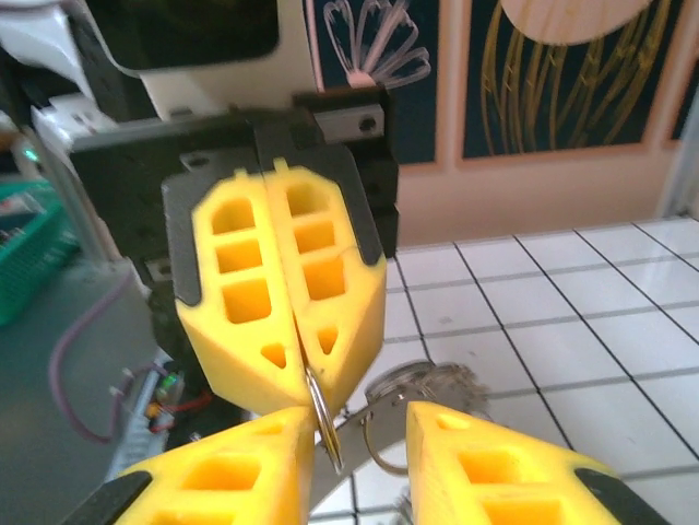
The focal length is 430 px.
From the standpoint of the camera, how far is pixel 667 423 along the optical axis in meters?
0.40

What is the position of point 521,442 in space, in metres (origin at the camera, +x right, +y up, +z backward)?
(0.028, -0.029, -0.071)

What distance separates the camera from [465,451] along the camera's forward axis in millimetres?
70

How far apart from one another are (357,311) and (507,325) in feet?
1.56

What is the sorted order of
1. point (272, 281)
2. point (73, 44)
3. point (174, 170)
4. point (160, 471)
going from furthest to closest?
1. point (73, 44)
2. point (174, 170)
3. point (272, 281)
4. point (160, 471)

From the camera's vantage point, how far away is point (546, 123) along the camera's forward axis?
0.69m

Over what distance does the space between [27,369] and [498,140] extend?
740 millimetres

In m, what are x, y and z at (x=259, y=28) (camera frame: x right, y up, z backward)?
(-0.024, 0.062, -0.112)

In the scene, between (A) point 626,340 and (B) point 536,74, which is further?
(B) point 536,74

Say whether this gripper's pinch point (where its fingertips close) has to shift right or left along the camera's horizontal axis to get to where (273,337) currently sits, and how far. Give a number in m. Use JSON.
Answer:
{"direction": "left", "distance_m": 0.019}

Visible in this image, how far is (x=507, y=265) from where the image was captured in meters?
0.64

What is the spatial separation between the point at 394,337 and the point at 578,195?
465mm

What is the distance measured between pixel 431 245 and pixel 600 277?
24.5cm

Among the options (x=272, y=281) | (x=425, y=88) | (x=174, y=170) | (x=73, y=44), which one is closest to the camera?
(x=272, y=281)

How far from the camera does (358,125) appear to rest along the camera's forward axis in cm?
14.8

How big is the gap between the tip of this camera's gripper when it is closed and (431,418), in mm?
20

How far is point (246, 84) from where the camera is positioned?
0.14 metres

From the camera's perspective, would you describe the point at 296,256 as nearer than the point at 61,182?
Yes

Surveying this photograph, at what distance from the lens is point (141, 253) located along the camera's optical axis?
0.14 m

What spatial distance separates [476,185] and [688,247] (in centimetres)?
32.5

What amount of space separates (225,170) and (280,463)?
79 millimetres

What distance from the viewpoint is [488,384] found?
17.96 inches

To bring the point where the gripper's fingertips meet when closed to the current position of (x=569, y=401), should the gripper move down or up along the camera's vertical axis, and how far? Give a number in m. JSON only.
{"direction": "down", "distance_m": 0.101}

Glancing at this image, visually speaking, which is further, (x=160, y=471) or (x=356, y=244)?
(x=356, y=244)

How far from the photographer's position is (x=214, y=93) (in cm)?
13.6

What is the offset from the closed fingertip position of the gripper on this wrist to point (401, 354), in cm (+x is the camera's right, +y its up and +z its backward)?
(5.9, -6.8, -41.1)

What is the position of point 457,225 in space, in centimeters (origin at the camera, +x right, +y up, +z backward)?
(19.1, 7.3, -76.5)
